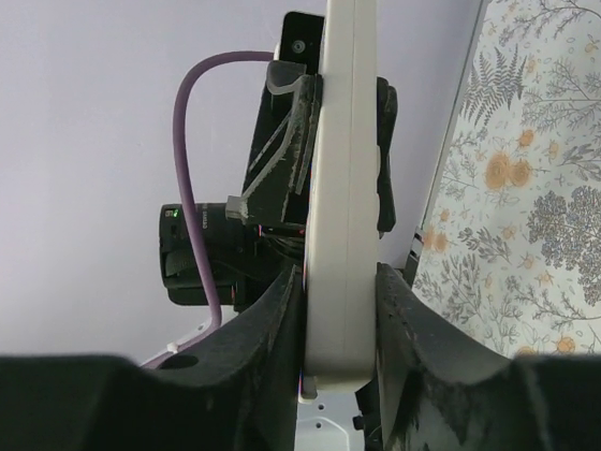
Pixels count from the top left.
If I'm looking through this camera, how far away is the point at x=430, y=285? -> I'd say 64.4 cm.
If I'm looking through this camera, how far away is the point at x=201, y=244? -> I'd say 29.0 cm.
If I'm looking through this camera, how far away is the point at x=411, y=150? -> I'd say 73.4 cm.
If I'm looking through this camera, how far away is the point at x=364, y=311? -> I'd say 12.4 cm.
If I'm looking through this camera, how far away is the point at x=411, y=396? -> I'd say 6.5 cm.
